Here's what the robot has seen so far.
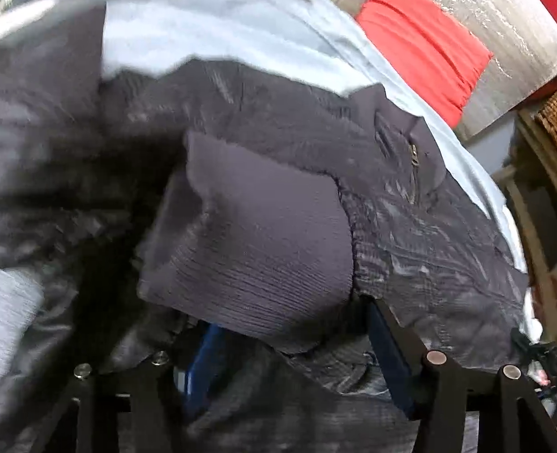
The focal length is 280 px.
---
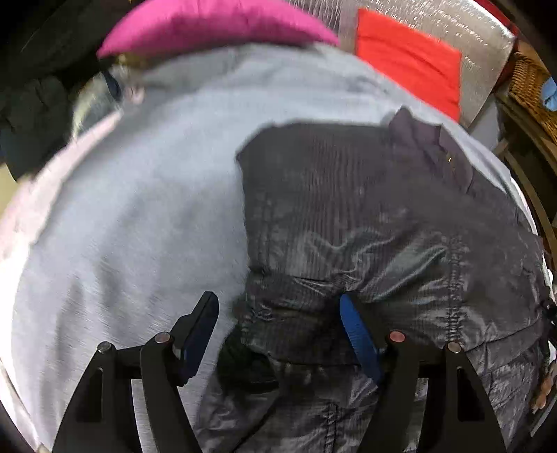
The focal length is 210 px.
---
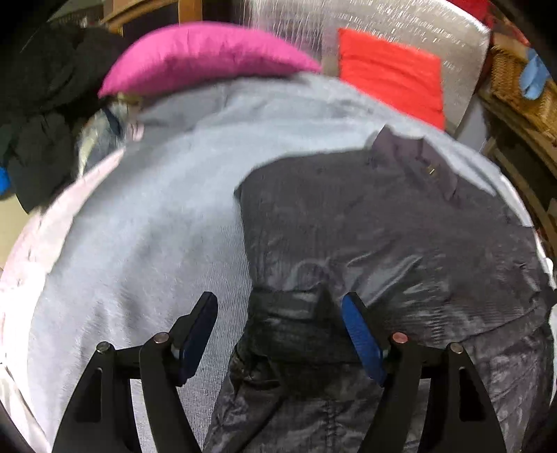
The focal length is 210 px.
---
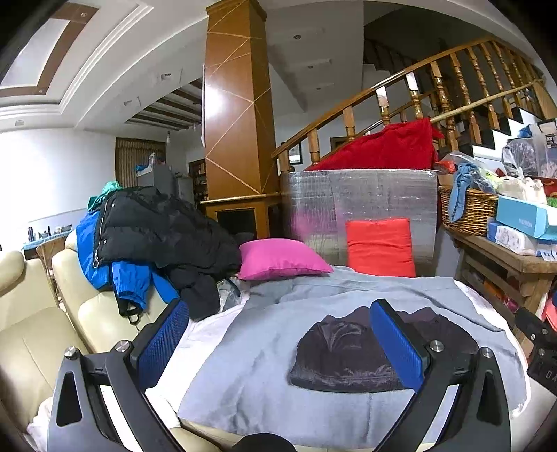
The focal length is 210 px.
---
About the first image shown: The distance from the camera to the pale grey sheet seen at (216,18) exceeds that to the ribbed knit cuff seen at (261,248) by 189 millimeters.
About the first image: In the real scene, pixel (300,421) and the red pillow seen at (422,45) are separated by 783 millimeters, point to point.
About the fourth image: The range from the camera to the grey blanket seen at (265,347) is 595 millimeters.
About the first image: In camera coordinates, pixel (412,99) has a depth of 448 millimeters.
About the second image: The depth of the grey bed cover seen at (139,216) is 152 millimeters.
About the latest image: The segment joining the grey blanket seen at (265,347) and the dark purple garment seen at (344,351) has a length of 246 millimeters.
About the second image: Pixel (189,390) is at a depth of 98 millimeters.
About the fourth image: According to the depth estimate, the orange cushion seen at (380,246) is 1111 millimeters from the camera.
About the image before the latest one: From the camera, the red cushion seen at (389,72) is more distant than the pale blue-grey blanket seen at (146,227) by 258 millimeters.
